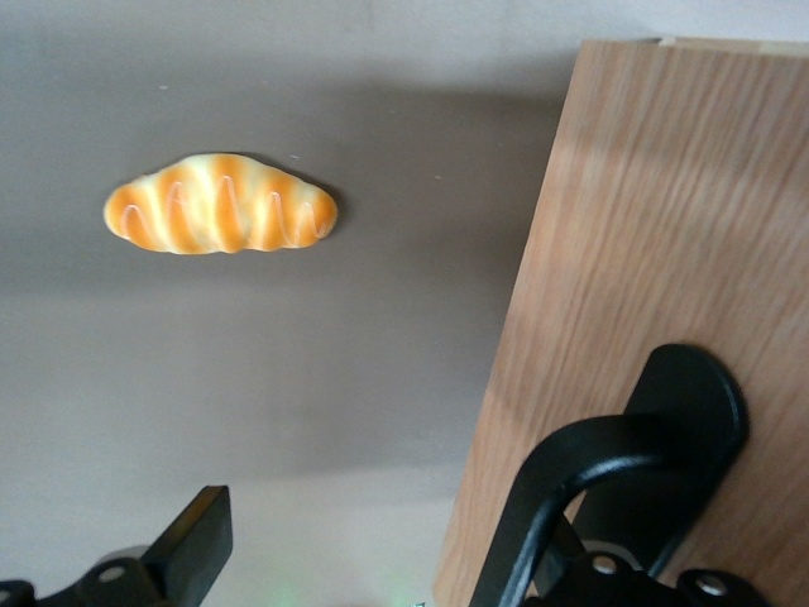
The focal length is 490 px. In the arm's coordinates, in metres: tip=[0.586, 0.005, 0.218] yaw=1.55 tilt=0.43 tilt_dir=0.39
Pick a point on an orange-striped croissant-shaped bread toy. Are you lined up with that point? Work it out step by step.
Orange-striped croissant-shaped bread toy: at (221, 204)
Going straight down, the gripper lands at: (332, 232)
Gap right in the image ≈ -0.064 m
Gap up in the image ≈ 0.032 m
Image right, in the arm's axes = (cos(yaw), sin(yaw)) = (cos(1.55), sin(1.55)) = (0.021, 1.000)
Image up, in the arm's axes = (-sin(yaw), cos(yaw)) = (-1.000, 0.021)
Move = gap right × image right + gap up × image up = -0.064 × (0.021, 1.000) + 0.032 × (-1.000, 0.021) = (-0.033, -0.063) m
New position = tip + move = (0.586, 0.005) + (-0.033, -0.063) = (0.553, -0.058) m
Length of the move = √((-0.033)² + (-0.063)²) = 0.071 m
Lined up (within 0.02 m)? 0.071 ≥ 0.02, so no
